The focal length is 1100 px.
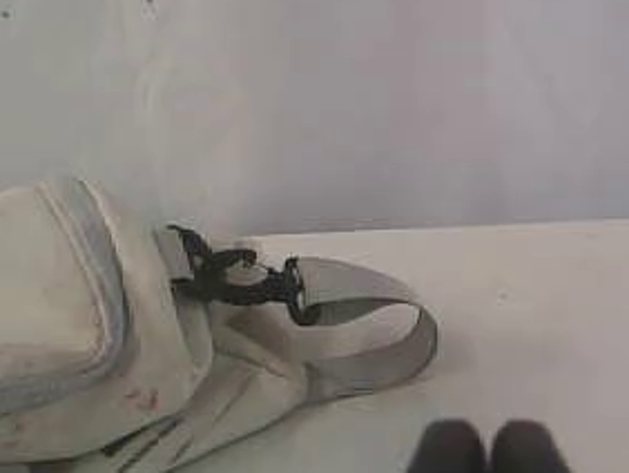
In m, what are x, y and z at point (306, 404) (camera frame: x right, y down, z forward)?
(-0.004, 0.085, 0.558)

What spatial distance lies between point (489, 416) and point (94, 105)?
0.406 m

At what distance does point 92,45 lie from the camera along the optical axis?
0.792m

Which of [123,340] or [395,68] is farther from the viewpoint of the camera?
[395,68]

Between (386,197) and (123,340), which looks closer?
(123,340)

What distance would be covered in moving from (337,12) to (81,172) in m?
0.221

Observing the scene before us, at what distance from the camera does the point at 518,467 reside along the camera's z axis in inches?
4.03

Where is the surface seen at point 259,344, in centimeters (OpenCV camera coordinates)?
(-2.7, 5.4, 55.2)

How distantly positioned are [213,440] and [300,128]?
0.330 meters

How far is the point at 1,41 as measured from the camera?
797 millimetres

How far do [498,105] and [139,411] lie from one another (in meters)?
0.396

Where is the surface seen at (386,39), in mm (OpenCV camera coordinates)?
(51, -138, 770)

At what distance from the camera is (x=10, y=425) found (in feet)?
1.500

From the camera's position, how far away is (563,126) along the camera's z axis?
0.779m

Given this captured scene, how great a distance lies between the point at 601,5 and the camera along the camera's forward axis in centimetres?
74.5

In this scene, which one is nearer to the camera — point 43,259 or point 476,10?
point 43,259

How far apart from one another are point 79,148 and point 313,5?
0.199 metres

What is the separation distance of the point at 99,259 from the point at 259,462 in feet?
0.391

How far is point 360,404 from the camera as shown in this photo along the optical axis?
21.89 inches

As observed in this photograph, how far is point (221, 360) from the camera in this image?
0.538 metres

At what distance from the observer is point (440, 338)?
2.014 ft
